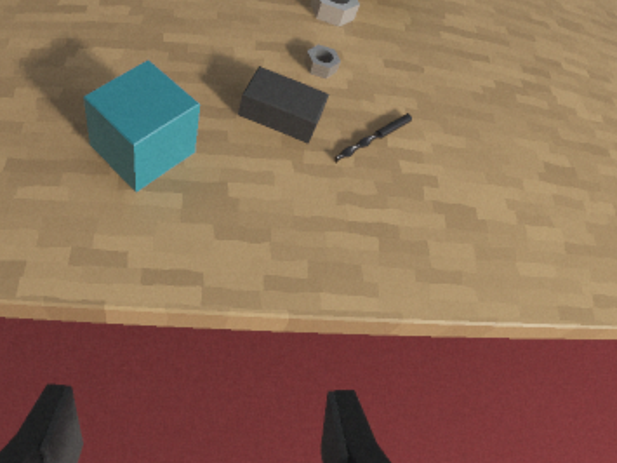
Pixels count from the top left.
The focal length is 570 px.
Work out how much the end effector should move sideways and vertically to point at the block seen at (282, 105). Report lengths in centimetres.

Right 4.0 cm; up 3.3 cm.

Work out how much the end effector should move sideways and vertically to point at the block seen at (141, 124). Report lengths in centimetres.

Left 5.2 cm; up 3.1 cm.

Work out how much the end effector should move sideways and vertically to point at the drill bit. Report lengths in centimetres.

Right 11.6 cm; up 0.8 cm.

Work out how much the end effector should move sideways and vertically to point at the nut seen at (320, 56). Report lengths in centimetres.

Right 7.8 cm; up 6.5 cm.

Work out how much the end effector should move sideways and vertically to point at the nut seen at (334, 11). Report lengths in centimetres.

Right 9.5 cm; up 10.6 cm.

